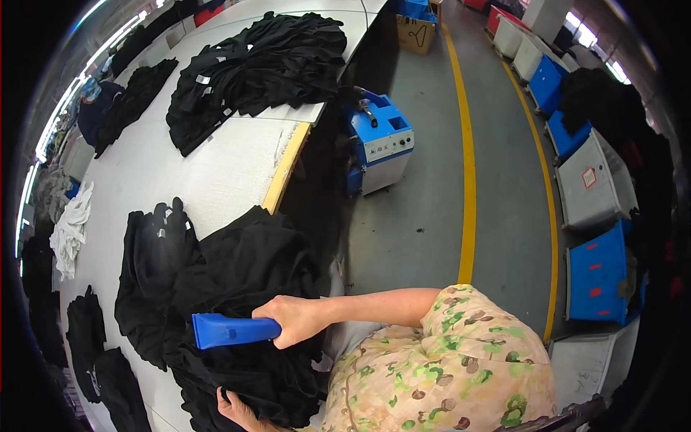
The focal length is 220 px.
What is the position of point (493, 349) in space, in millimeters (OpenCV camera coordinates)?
(130, 116, 150)

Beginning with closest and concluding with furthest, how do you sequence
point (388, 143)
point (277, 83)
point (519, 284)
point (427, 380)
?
1. point (427, 380)
2. point (277, 83)
3. point (388, 143)
4. point (519, 284)

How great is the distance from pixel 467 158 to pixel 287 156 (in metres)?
1.509

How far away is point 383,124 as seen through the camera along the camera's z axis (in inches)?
37.42

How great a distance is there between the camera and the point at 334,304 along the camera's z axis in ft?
1.015

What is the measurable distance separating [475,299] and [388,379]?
161 mm

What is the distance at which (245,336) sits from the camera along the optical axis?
0.245 metres

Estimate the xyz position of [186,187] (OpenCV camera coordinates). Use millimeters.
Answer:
(-562, -124, 577)

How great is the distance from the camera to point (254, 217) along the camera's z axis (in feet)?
1.613

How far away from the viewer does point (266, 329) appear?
0.270 meters

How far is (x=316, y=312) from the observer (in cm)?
29.5

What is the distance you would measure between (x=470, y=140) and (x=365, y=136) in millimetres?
1279

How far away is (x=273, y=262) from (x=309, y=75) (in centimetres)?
58.2

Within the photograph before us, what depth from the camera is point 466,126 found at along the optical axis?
1716 mm

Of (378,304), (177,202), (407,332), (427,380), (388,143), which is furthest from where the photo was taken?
(388,143)

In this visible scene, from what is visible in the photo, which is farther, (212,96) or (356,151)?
(356,151)

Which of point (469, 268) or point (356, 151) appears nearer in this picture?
point (356, 151)

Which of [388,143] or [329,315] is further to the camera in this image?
[388,143]

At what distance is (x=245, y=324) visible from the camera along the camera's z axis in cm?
25.1

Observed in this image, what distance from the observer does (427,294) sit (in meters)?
0.362

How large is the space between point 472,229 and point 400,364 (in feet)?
4.653

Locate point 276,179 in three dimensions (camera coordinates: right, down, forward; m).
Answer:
(-0.213, -0.123, 0.571)

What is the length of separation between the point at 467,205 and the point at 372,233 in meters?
0.739
